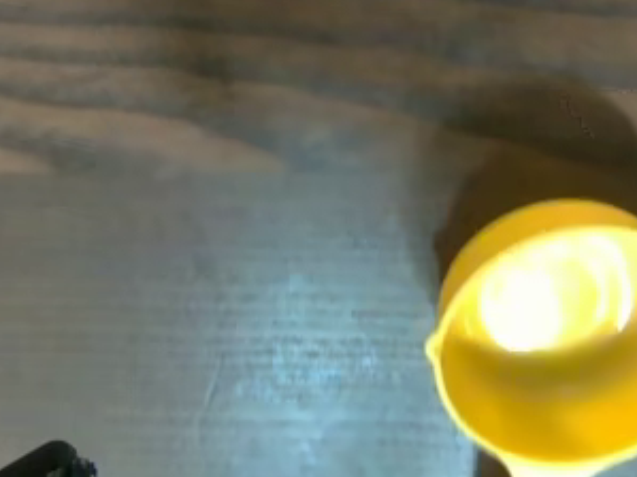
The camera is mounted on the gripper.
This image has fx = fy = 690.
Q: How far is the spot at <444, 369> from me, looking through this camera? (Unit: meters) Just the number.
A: 0.160
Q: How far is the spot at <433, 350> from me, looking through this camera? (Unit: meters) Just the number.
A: 0.154
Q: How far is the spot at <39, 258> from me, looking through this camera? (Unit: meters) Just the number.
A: 0.192
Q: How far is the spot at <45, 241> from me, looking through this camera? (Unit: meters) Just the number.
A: 0.191
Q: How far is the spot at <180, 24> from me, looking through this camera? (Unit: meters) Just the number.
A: 0.173
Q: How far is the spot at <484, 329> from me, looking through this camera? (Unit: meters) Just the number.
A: 0.182
